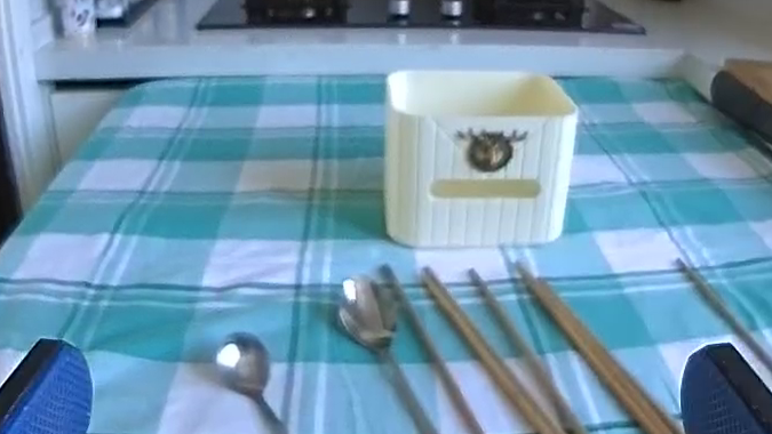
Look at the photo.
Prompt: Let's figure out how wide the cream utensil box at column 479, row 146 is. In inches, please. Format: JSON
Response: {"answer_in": 6.3}

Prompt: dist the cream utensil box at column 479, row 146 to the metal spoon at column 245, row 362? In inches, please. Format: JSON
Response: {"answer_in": 10.3}

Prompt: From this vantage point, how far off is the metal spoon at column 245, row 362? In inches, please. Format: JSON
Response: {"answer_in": 17.6}

